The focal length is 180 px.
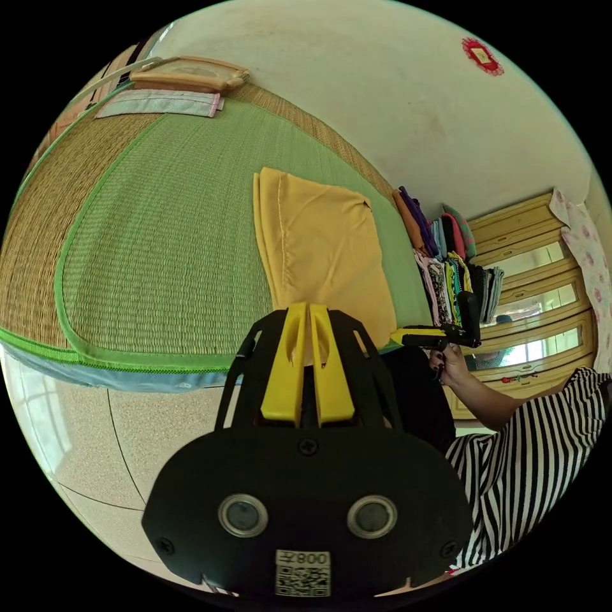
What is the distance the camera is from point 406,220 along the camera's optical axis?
3.463 ft

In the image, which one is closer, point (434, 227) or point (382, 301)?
point (382, 301)

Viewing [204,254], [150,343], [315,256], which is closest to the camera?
[150,343]

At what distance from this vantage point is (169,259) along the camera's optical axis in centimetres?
20.7

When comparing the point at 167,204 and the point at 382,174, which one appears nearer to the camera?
the point at 167,204

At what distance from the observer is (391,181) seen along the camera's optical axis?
1.149 m

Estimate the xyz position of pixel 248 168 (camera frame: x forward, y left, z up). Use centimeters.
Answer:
(33.6, 14.5, 34.1)

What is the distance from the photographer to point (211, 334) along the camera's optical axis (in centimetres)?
22.8

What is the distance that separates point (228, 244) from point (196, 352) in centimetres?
18.1

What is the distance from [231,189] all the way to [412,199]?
4.635ft

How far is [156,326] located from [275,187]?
33.5cm

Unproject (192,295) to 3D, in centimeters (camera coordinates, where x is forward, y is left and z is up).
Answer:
(22.2, 16.5, 2.1)

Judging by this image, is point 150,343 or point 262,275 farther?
point 262,275

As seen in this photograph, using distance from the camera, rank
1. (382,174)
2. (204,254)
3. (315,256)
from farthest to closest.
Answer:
(382,174) > (315,256) > (204,254)

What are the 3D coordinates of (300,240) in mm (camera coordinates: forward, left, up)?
(341, 17, 139)

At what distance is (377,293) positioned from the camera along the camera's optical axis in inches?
17.62

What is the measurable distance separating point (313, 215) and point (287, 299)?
0.227m

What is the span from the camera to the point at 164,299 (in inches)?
7.66

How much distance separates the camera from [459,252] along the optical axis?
121.6 cm

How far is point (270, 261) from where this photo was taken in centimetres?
28.9

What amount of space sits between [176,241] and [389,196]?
4.300 feet

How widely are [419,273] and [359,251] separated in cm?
80.6

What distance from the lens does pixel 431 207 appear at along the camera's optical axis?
4.556ft
